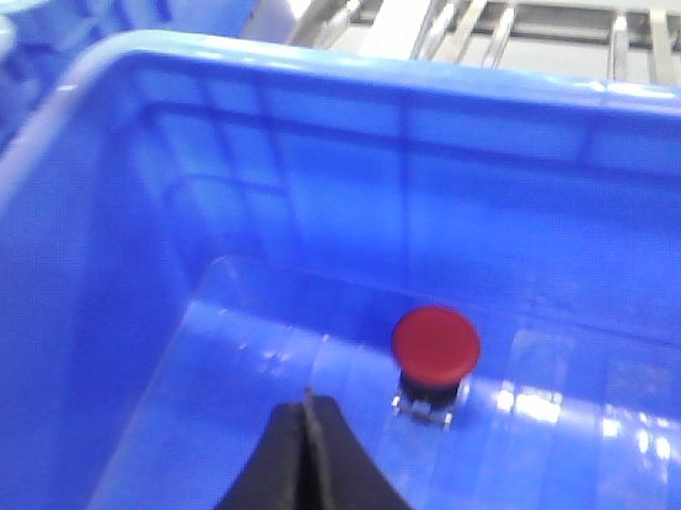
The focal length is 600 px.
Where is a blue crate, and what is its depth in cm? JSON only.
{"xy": [205, 236], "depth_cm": 37.9}
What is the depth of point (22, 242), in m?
0.246
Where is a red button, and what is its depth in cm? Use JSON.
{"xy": [435, 343], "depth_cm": 26.8}
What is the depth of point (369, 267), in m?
0.355
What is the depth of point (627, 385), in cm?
31.9
